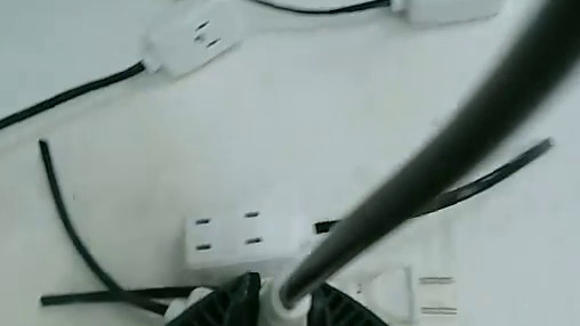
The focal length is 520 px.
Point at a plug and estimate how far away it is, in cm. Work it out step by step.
Position in the image: (204, 26)
Endpoints: (145, 63), (236, 4)
Apparent size = √((236 − 145)² + (63 − 4)²) = 108 px
True size ≈ 5.3 cm
Depth = focal length × true size ÷ apparent size = 520 × 5.3 ÷ 108 = 25.5 cm
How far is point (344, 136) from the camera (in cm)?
24.7
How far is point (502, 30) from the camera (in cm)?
25.3
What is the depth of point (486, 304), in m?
0.21
